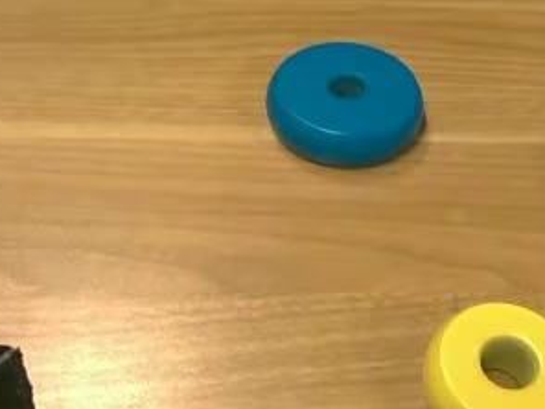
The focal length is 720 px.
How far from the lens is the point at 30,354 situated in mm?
241

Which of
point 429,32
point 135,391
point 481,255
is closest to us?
point 135,391

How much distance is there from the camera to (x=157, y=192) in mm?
287

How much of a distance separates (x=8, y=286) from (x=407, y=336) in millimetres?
136

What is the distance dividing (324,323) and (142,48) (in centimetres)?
17.3

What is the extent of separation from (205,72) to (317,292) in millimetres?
132

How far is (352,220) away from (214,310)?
0.064 metres

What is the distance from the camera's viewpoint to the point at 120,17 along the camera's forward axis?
0.368m

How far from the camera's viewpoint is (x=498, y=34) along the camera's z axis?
363mm

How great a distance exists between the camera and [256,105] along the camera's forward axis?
32.2 cm

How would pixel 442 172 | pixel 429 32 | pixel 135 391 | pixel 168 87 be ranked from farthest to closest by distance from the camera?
pixel 429 32, pixel 168 87, pixel 442 172, pixel 135 391

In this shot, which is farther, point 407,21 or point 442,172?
point 407,21

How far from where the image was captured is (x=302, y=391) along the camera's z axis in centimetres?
23.0

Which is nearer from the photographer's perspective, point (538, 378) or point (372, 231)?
point (538, 378)

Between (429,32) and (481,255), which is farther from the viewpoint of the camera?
(429,32)

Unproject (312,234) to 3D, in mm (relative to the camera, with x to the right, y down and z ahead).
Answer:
(15, 11, 272)

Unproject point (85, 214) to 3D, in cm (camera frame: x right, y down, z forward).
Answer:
(-6.9, 0.3, 28.0)

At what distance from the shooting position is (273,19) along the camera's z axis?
1.205ft

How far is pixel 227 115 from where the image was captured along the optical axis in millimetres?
318

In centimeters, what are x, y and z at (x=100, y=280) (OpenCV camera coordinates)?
(-5.8, 2.6, 26.0)

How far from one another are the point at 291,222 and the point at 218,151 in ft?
0.159

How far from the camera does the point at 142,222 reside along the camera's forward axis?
27.7 centimetres

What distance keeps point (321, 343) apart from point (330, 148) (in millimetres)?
81
